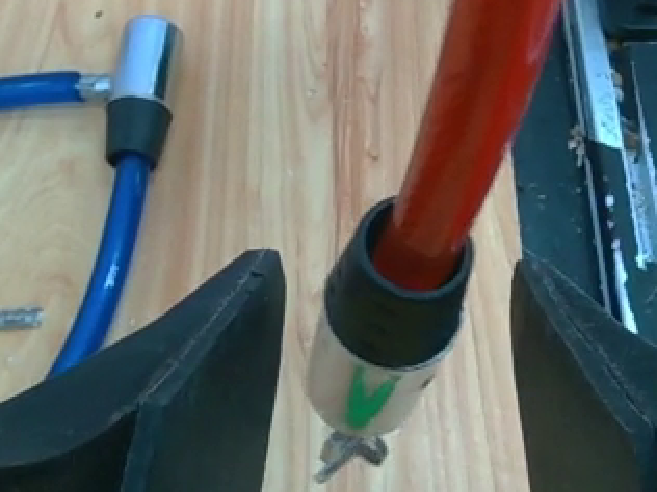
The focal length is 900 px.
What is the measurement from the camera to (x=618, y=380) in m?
0.090

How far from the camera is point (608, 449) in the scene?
0.079 metres

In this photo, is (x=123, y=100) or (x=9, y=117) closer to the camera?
(x=123, y=100)

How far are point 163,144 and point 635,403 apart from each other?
0.276m

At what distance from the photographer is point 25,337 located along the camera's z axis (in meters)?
0.319

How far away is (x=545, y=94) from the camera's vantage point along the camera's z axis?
0.363 meters

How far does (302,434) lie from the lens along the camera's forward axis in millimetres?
300

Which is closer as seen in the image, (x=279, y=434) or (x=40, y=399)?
(x=40, y=399)

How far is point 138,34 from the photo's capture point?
0.347m

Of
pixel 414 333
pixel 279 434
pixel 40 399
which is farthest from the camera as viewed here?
pixel 279 434

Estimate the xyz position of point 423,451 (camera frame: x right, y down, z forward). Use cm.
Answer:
(3.1, 6.6, 29.5)

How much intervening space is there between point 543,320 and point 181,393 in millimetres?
46

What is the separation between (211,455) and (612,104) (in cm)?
28.7

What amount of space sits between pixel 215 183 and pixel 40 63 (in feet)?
0.315

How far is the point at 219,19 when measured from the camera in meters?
0.379

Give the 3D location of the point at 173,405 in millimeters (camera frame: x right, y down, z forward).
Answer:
(-15, 15, 90)

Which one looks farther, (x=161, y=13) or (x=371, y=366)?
(x=161, y=13)

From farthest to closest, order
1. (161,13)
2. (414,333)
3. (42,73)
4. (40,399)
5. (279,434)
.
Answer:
(161,13), (42,73), (279,434), (414,333), (40,399)

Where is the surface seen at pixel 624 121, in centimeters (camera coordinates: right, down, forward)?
(11.9, -5.0, 35.0)

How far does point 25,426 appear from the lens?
0.263 ft

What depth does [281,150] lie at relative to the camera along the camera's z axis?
348 millimetres

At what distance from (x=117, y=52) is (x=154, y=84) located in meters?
0.046

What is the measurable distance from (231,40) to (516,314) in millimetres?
266
